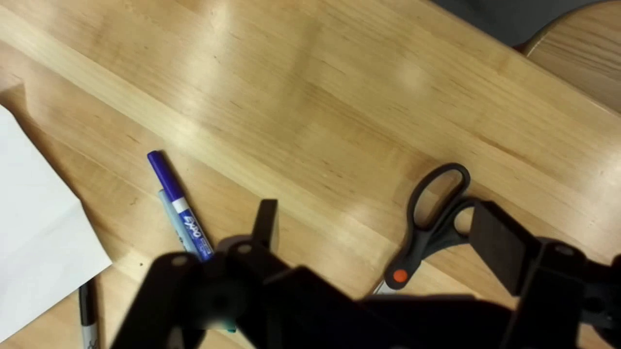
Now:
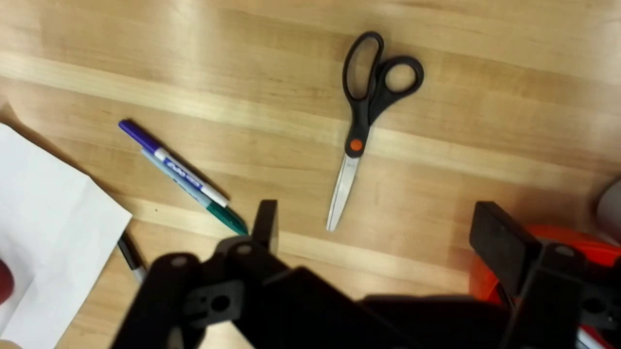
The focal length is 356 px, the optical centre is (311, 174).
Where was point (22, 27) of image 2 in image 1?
[78, 19]
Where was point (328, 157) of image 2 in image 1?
[361, 274]
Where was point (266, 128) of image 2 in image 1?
[304, 219]
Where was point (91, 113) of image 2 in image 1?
[114, 133]
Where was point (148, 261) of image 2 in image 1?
[104, 318]
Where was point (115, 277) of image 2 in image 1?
[58, 324]
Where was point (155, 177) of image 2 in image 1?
[157, 227]
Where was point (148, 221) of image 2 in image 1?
[125, 273]
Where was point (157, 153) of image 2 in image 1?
[176, 202]
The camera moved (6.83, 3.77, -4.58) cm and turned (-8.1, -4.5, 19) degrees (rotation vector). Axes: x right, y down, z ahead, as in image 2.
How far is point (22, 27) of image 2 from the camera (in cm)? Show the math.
In image 1: (78, 19)
Lens distortion: small
Corrected for the turn = (78, 19) rotated by (8.1, 4.5, -19) degrees = (59, 49)
Disparity in x = 59 - 22 = 37 px
Pixels from centre = 59 - 311 = -252 px
Depth = (focal length × move right - pixels from centre × move ahead) / disparity = (356 × 6.83 - (-252) × (-4.58)) / 37 = (2431.48 - 1154.16) / 37 = 1277.32 / 37 = 34.5 cm
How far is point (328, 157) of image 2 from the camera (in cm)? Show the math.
In image 1: (361, 274)
Lens distortion: small
Corrected for the turn = (361, 274) rotated by (8.1, 4.5, -19) degrees = (409, 198)
Disparity in x = 409 - 328 = 81 px
Pixels from centre = 409 - 311 = 98 px
Depth = (focal length × move right - pixels from centre × move ahead) / disparity = (356 × 6.83 - 98 × (-4.58)) / 81 = (2431.48 - (-448.84)) / 81 = 2880.32 / 81 = 35.6 cm
